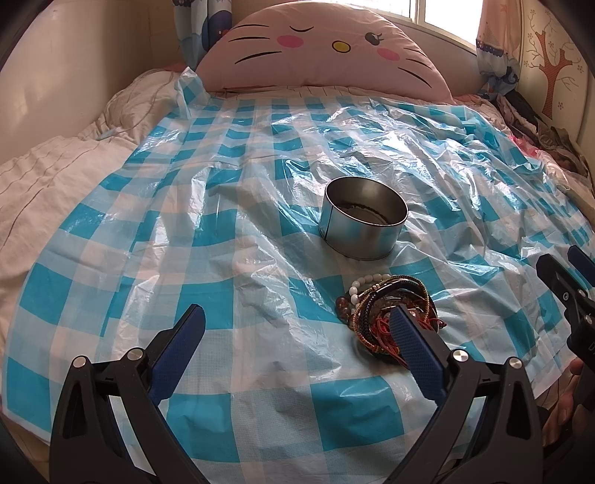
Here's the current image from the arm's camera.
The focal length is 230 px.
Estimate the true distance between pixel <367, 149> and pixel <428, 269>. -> 26.7 cm
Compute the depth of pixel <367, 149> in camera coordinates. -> 39.6 cm
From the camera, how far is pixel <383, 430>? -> 10.5 cm
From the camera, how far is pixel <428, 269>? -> 22.7 cm
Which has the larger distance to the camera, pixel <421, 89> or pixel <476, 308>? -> pixel <421, 89>
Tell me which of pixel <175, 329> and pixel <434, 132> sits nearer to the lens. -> pixel <175, 329>
